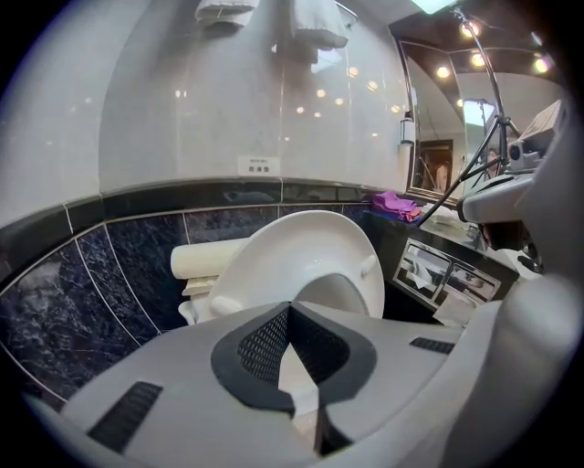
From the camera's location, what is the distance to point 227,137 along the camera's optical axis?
0.252m

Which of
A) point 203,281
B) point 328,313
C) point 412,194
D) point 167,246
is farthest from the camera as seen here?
point 412,194

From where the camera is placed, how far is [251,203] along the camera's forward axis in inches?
12.72

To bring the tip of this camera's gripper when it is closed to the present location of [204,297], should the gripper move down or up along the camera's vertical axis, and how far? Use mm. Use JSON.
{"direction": "down", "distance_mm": 69}

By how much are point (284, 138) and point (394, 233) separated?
1.471 feet

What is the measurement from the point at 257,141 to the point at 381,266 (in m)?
0.570

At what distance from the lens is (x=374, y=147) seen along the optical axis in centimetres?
41.9

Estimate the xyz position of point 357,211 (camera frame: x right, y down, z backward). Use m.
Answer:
(0.260, -0.077, -0.483)

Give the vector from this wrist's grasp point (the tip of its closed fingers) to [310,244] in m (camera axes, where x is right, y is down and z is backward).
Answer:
(0.020, -0.038, -0.058)

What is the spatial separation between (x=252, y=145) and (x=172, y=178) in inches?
7.49

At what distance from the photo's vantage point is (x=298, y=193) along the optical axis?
0.362 meters

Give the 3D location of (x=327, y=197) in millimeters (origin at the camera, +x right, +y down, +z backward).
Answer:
(119, -104, -406)

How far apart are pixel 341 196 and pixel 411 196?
50.9 cm

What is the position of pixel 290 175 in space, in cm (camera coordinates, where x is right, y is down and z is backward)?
(0.7, -14.5, -34.1)

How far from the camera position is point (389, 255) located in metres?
0.424

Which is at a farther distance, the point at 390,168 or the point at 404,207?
the point at 390,168

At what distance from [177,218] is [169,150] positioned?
150 millimetres

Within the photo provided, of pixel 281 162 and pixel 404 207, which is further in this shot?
pixel 404 207

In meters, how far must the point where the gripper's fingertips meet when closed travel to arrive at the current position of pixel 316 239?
0.080

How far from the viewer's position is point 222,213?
12.00 inches

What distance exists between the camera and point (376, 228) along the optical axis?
464mm

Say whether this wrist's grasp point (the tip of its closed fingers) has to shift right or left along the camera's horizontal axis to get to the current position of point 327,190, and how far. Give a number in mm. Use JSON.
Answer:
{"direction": "right", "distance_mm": 110}

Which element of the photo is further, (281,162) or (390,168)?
(390,168)

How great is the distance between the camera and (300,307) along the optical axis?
0.312 feet

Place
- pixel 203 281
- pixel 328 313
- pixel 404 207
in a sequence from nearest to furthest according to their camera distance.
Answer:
pixel 328 313 < pixel 203 281 < pixel 404 207

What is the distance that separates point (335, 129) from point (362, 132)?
0.129 meters

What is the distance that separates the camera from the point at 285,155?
1.038 ft
